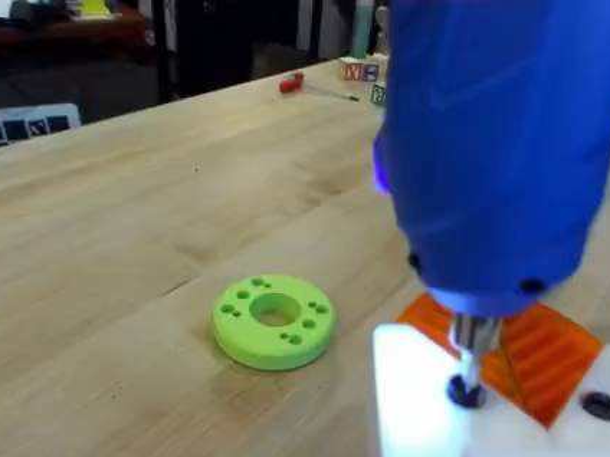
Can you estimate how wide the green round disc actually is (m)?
Something like 0.085 meters.

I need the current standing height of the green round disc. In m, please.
It's 0.021 meters tall.

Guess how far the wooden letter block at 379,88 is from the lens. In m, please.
Approximately 0.823 meters.

